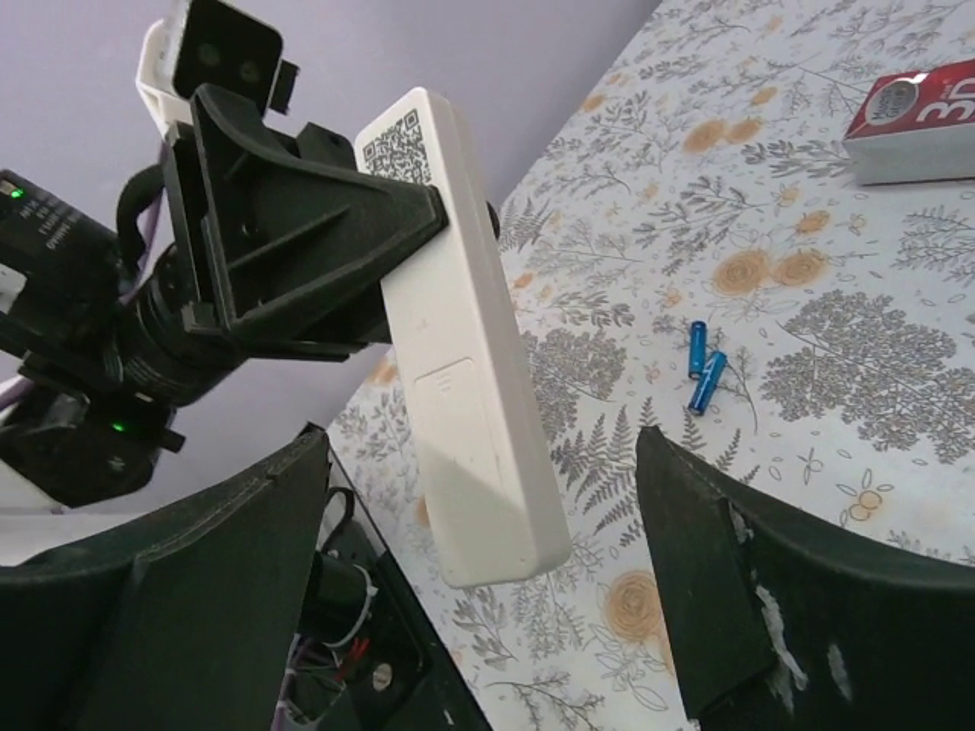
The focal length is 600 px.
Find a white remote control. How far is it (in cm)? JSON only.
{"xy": [498, 526], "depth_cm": 15.7}
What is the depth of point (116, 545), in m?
0.080
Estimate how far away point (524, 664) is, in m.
0.367
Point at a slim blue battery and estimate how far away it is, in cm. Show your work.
Location: (716, 364)
Endpoints: (695, 414), (720, 352)
Span in pixels = sqrt((720 - 695)^2 + (414 - 352)^2) = 67 px
Real span ≈ 4.5 cm
Depth = focal length * real span / span in pixels = 600 * 4.5 / 67 = 40.3 cm
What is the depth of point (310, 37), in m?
0.609
